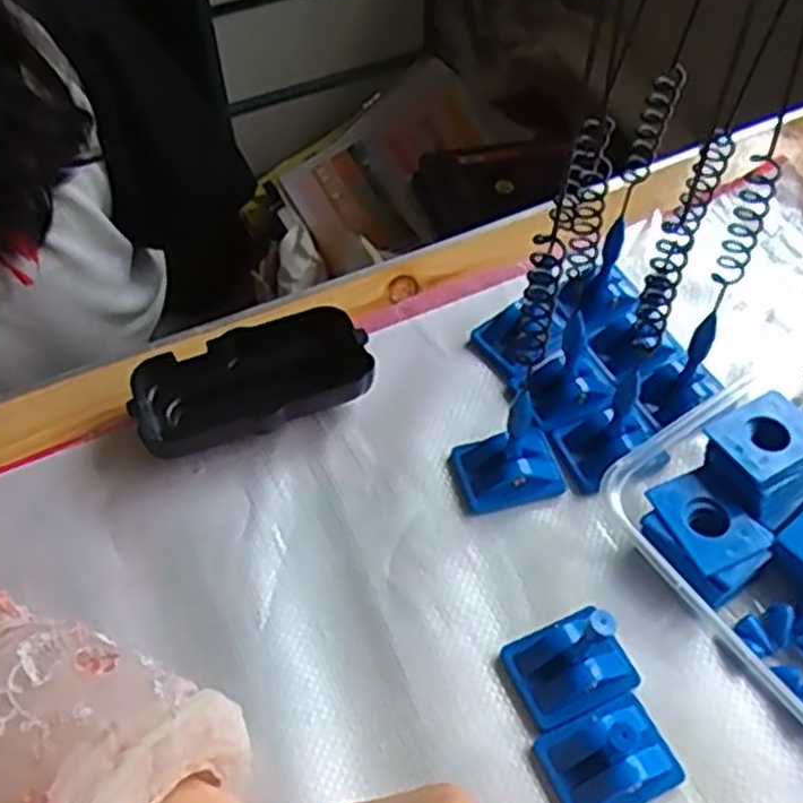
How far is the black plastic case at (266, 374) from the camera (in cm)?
40.3
